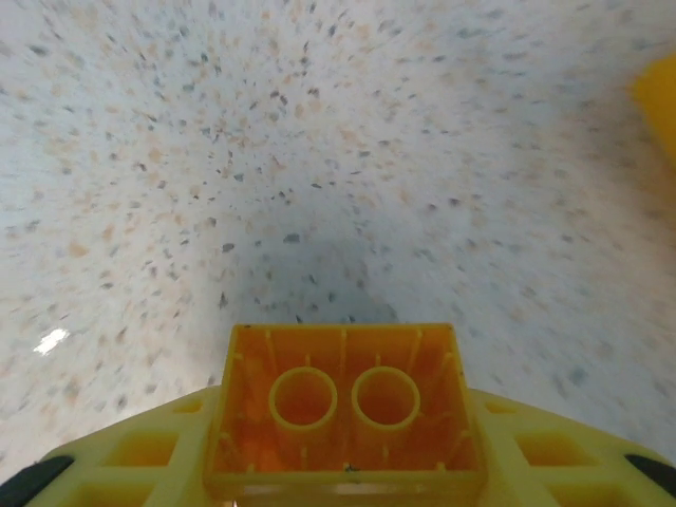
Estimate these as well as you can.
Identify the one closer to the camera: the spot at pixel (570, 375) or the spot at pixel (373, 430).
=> the spot at pixel (373, 430)
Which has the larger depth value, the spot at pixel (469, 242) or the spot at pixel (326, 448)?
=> the spot at pixel (469, 242)
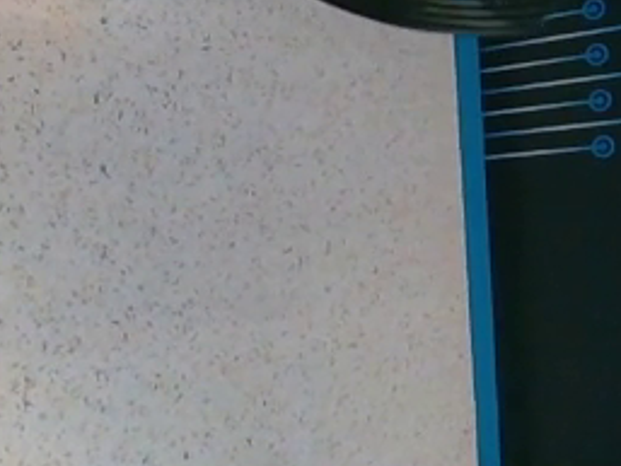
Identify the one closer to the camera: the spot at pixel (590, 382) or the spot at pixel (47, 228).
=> the spot at pixel (47, 228)
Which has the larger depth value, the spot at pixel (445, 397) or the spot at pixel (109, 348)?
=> the spot at pixel (445, 397)
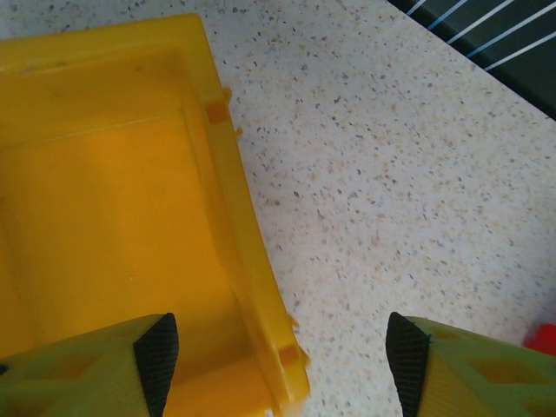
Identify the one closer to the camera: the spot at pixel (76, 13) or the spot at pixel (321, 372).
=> the spot at pixel (76, 13)
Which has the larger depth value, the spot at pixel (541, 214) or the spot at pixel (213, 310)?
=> the spot at pixel (541, 214)
